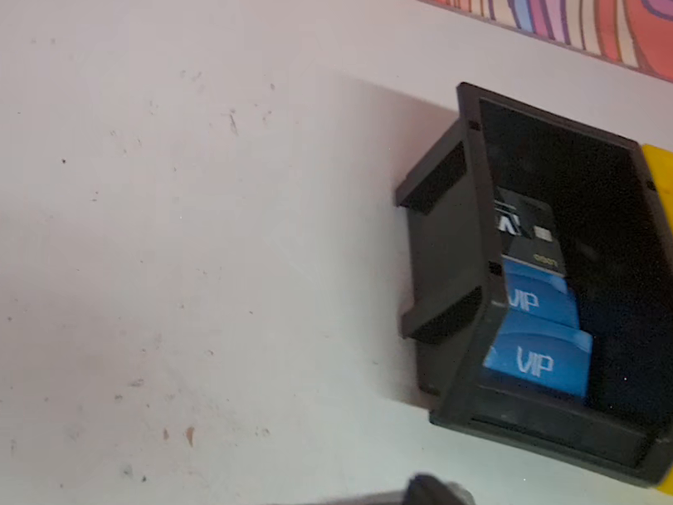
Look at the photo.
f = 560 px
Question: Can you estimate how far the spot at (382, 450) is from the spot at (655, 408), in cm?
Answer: 13.5 cm

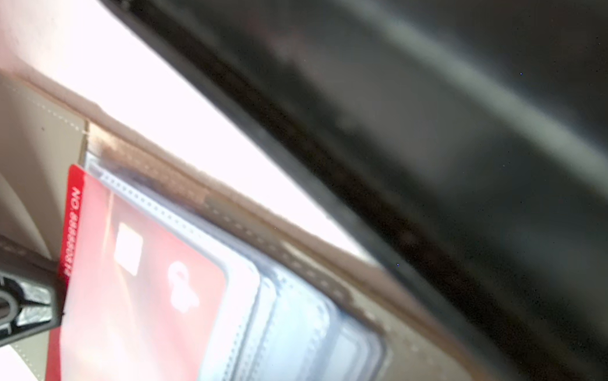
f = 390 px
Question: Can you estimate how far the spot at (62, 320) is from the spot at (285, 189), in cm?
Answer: 8.4 cm

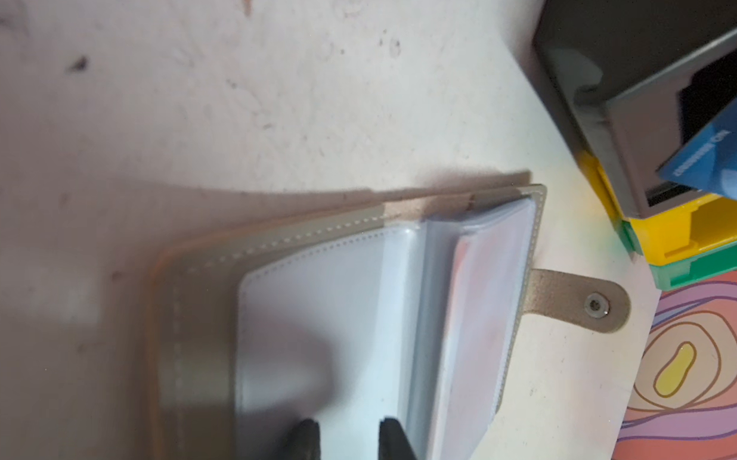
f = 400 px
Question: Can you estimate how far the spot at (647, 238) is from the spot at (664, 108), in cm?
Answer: 15.4 cm

